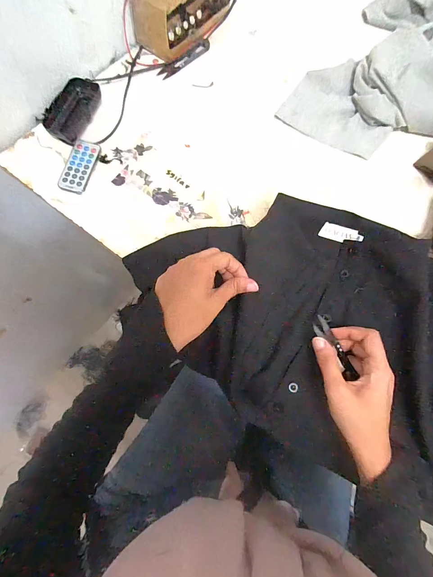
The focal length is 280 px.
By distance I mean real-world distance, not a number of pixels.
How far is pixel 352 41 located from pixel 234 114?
10.41 inches

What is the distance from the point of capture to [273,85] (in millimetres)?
478

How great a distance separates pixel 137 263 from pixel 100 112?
0.26 meters

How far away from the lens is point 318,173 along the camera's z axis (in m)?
0.44

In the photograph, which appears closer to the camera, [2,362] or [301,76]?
[301,76]

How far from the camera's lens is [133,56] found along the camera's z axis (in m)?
0.48

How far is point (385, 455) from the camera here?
0.915ft

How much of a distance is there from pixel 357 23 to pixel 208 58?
0.954 feet

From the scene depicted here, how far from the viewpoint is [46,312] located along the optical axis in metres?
0.78

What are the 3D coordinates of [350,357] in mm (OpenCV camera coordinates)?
(164, 84, 345)

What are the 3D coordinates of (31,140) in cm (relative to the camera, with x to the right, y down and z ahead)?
(-27.9, -22.3, 42.6)

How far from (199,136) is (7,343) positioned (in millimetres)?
684

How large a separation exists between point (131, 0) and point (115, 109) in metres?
0.17

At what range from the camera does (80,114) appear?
1.419ft

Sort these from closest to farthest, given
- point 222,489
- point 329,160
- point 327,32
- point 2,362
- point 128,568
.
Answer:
point 128,568
point 222,489
point 329,160
point 327,32
point 2,362

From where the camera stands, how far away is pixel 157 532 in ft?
0.73

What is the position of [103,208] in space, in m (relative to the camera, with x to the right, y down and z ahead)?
(-0.163, -0.116, 0.409)

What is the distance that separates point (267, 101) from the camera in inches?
18.47

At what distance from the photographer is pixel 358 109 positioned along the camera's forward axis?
0.46 meters

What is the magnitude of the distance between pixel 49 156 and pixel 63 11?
0.617 ft

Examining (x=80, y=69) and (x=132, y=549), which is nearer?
(x=132, y=549)

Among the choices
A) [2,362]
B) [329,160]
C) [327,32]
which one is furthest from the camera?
[2,362]

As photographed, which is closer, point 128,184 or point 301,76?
point 128,184
